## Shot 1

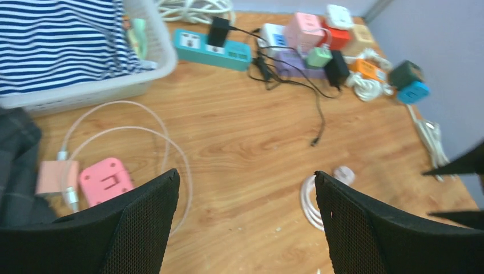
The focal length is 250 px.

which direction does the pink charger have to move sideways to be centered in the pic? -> Right
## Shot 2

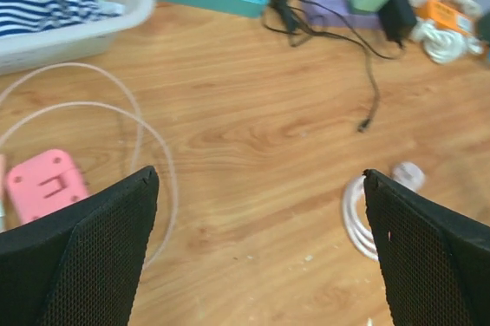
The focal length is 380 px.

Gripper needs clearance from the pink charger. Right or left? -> Right
